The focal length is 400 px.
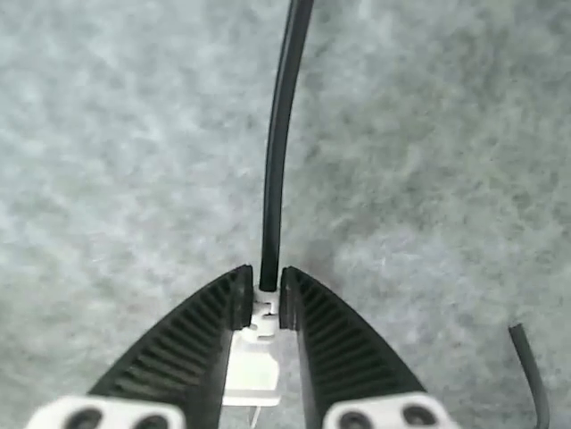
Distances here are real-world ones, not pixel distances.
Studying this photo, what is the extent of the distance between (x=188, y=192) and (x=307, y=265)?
4.8 centimetres

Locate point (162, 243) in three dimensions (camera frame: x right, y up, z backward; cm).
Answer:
(-4.6, -1.0, -14.2)

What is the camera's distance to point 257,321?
128 mm

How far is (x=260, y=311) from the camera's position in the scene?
0.13 metres

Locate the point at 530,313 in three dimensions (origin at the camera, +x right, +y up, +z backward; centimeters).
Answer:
(8.8, -3.7, -15.0)

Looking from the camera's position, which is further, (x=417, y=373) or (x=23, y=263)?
(x=417, y=373)

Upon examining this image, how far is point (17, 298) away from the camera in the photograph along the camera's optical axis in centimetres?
15.9

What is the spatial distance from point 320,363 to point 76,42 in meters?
0.10

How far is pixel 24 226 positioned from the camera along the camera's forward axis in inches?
5.53

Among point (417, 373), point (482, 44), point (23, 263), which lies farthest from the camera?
point (417, 373)

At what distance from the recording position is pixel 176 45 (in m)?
0.11

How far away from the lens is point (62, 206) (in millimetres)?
135

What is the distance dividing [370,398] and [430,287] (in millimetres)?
76

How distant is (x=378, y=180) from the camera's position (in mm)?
125

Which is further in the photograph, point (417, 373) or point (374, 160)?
point (417, 373)

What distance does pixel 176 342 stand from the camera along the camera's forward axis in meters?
0.09

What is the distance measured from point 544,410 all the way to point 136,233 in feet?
0.60
